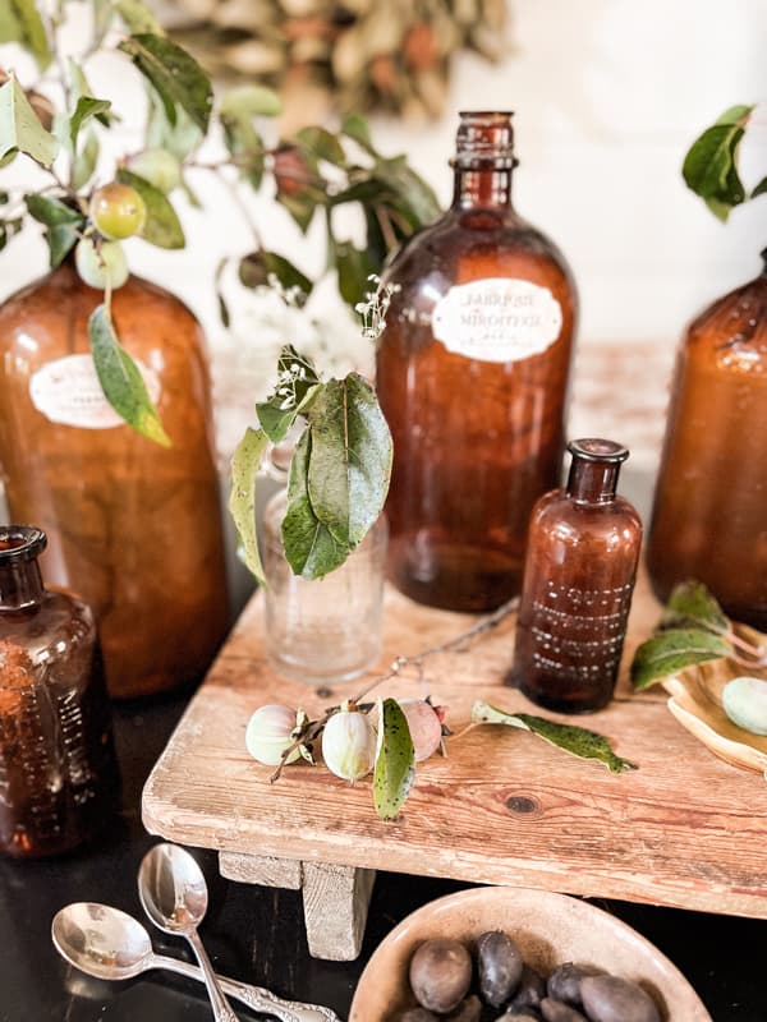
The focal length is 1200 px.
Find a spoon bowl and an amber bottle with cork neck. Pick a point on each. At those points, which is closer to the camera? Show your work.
Spoon bowl: pixel (101, 940), depth ~ 52.6 cm
Amber bottle with cork neck: pixel (473, 381), depth ~ 62.4 cm
Comparison: 52.6 < 62.4
Closer to the camera: spoon bowl
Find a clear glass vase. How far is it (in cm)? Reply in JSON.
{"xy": [324, 607], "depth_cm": 63.2}
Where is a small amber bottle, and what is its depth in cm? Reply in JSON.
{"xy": [578, 585], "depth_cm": 55.4}
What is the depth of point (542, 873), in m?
0.493
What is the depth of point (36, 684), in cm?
52.7
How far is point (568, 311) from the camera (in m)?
0.616
